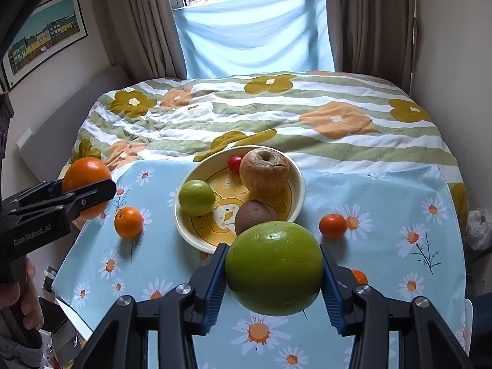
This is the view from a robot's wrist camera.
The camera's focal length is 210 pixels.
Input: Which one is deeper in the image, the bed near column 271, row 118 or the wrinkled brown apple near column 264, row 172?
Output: the bed
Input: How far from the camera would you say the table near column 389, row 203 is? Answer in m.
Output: around 0.288 meters
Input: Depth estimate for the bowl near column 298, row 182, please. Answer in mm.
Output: around 295 millimeters
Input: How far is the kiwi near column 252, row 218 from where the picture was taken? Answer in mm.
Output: around 254 millimeters
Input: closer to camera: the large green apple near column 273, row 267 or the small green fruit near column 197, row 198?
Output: the large green apple
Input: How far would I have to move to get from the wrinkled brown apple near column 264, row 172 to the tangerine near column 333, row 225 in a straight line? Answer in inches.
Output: around 4.3 inches
